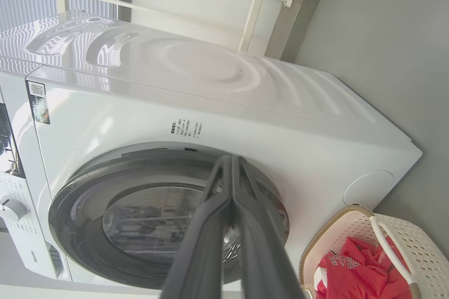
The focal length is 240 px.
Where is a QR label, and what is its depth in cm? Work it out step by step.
Location: (38, 96)
Edge pixels: (35, 82), (41, 122)
Apparent size = sqrt((41 - 35)^2 + (122 - 82)^2) = 40 px
Physical size ≈ 6.2 cm
Distance = focal length * physical size / apparent size = 240 * 6.2 / 40 = 37.2 cm
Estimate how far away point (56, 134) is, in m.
0.369
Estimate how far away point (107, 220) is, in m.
0.482
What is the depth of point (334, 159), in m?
0.438
